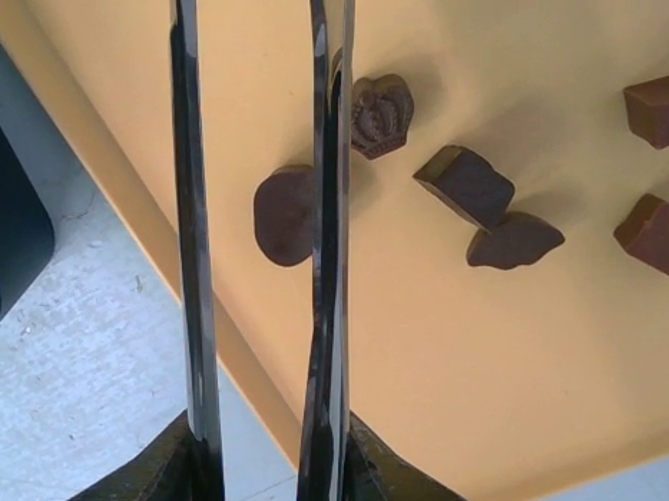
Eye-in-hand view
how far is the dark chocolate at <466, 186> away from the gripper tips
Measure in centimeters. About 10.5 centimeters from the dark chocolate at <466, 186>.
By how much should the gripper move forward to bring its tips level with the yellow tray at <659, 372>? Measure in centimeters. It's 7.2 centimeters.
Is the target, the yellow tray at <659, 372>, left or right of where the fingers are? From what I can see, right.
